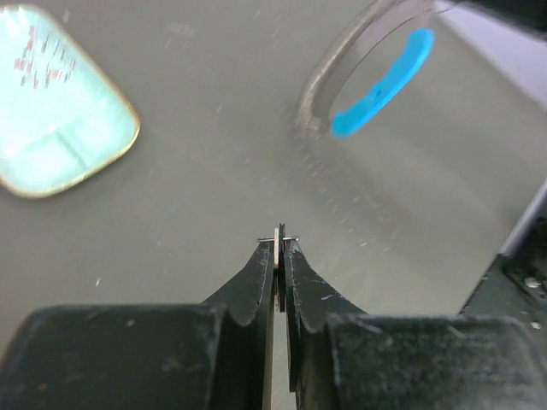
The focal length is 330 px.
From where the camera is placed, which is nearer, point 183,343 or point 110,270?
point 183,343

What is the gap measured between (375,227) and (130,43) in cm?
38.3

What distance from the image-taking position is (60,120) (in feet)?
1.139

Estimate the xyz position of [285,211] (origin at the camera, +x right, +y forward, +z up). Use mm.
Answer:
(9, 382, -7)

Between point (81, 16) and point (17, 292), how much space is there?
13.34 inches

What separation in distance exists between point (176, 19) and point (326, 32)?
223 mm

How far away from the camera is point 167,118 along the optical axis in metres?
0.391

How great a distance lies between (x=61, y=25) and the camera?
1.325ft

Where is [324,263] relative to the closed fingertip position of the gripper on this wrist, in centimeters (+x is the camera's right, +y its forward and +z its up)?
(5.1, 22.1, -4.5)

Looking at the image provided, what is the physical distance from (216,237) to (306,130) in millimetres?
185

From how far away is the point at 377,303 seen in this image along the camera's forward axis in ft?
1.207

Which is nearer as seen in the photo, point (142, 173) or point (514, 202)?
point (142, 173)

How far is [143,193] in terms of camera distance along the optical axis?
0.350 m

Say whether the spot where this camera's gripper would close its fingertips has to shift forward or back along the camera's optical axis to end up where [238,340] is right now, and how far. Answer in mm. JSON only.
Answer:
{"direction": "back", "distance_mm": 105}

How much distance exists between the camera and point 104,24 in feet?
1.376

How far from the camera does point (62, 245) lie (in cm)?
31.2

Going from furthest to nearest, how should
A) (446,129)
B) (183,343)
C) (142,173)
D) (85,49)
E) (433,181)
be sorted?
(446,129) > (433,181) > (85,49) > (142,173) > (183,343)

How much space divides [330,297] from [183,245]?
0.278 metres

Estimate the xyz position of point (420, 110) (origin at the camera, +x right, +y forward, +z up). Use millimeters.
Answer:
(215, 500, 143)

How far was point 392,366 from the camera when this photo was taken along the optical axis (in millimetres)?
30

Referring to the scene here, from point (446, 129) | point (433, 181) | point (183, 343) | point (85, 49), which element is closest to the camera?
point (183, 343)

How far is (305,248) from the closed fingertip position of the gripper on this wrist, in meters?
0.226

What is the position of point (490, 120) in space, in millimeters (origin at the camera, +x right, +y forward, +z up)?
(341, 531, 138)

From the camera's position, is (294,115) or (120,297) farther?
(294,115)

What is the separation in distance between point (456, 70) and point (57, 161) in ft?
1.966

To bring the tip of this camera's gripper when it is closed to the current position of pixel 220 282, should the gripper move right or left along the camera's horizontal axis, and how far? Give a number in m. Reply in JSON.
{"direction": "left", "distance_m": 0.058}

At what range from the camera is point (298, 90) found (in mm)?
456
